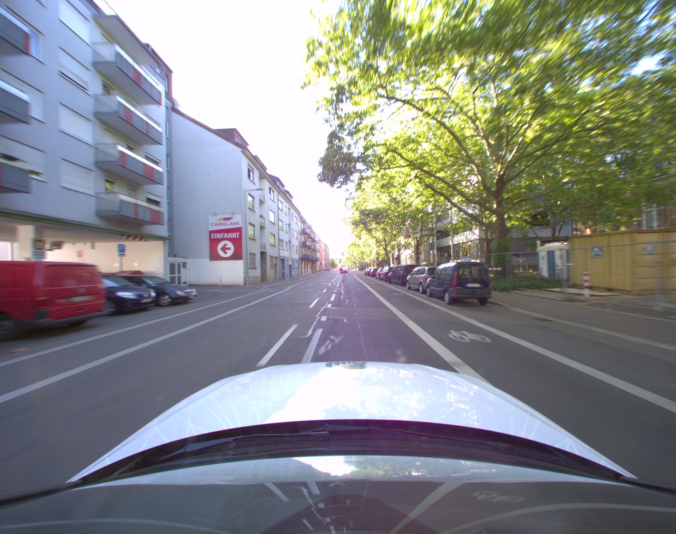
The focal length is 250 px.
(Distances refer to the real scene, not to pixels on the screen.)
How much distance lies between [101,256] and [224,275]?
8886 millimetres

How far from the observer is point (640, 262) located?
32.9ft

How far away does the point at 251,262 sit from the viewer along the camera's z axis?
24.7 meters

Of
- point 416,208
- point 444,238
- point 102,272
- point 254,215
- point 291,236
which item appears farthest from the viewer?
point 444,238

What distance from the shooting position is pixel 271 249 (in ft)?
102

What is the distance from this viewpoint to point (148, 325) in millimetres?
7394

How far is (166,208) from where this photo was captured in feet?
66.4

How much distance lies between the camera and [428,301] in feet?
35.9

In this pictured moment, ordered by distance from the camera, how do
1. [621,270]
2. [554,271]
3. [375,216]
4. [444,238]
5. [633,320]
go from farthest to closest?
1. [444,238]
2. [375,216]
3. [554,271]
4. [621,270]
5. [633,320]

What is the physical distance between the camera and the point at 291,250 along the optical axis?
142ft

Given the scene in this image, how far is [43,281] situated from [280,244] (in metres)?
30.6

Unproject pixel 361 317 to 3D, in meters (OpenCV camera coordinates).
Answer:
(0.55, 1.53, 7.53)

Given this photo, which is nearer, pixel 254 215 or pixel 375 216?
pixel 254 215

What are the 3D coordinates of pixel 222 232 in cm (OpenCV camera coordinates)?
(-1081, -287, 2263)

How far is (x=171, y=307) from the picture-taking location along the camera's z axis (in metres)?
11.0

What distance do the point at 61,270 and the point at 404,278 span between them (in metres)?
19.0

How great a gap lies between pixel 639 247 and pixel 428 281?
26.4 ft

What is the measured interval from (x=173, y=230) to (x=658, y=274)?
30.7 metres

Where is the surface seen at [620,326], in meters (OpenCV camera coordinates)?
(6.85, 1.49, 6.23)

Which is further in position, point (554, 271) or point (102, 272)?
point (554, 271)

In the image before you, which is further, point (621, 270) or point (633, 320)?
point (621, 270)

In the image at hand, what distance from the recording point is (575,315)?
7.68 metres

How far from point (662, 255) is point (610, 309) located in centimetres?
507
